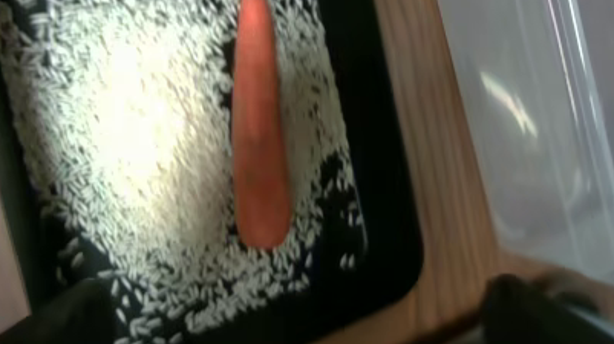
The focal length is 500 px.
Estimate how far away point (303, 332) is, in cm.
27.3
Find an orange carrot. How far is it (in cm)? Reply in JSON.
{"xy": [262, 204], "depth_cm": 24.2}
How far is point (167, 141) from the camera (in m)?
0.25
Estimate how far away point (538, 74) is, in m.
0.28
